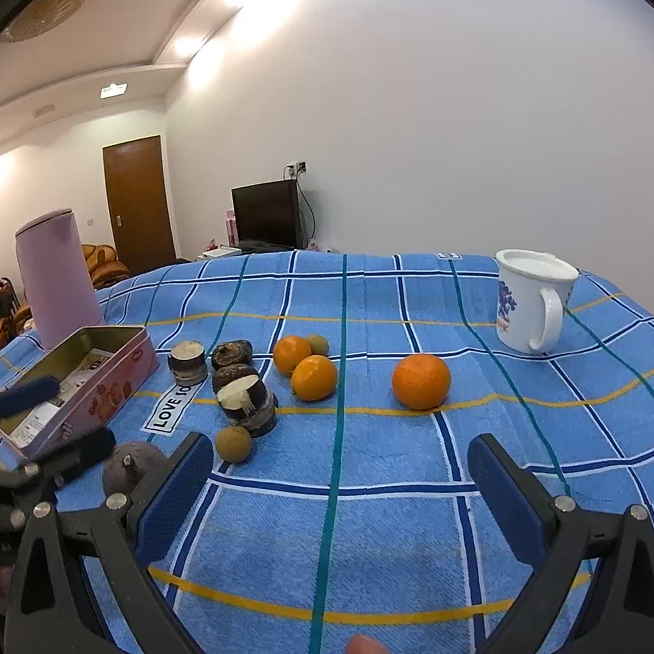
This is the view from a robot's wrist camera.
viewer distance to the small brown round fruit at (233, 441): 0.194m
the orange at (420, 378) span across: 0.047m
